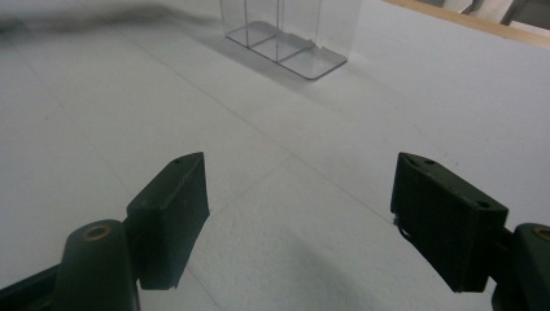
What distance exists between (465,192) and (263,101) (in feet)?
0.577

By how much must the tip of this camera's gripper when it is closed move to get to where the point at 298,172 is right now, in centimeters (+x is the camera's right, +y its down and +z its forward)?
(0.7, 0.5, 6.8)

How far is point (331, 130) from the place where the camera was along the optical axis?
20.8 centimetres

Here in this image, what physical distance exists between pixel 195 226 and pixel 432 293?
0.392 ft

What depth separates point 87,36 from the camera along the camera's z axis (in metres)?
0.301

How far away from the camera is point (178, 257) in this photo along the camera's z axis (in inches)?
2.92

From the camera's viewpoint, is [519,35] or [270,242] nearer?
[270,242]

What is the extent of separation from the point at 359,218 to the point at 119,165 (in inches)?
6.05

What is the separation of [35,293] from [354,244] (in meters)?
0.132

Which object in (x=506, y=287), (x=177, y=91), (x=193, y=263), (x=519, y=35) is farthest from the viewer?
(x=519, y=35)

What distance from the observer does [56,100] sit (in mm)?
226

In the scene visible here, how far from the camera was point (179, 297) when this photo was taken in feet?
0.427

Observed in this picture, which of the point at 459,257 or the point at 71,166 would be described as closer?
the point at 459,257

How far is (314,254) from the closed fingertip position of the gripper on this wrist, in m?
0.057

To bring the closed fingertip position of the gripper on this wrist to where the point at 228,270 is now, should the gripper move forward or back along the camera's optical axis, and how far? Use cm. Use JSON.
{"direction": "forward", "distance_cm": 2.7}

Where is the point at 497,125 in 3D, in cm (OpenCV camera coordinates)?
(17.2, -2.3, 21.6)

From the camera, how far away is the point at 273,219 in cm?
15.8

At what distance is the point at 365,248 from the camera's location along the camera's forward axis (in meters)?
0.149

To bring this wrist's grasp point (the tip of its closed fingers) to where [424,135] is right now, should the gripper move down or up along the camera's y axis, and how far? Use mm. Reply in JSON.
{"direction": "up", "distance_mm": 21}

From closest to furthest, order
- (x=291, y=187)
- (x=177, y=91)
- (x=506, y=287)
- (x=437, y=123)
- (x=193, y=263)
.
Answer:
(x=506, y=287) → (x=193, y=263) → (x=291, y=187) → (x=437, y=123) → (x=177, y=91)

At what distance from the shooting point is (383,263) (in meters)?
0.143

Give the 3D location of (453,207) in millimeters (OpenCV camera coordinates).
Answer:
(47, 14, 73)

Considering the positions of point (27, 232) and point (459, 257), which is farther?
point (27, 232)

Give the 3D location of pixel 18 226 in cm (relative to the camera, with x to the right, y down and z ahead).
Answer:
(-13.9, 3.9, 15.3)

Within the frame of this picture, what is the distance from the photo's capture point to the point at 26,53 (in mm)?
274

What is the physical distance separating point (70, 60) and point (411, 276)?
331mm

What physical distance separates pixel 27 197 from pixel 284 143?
160 millimetres
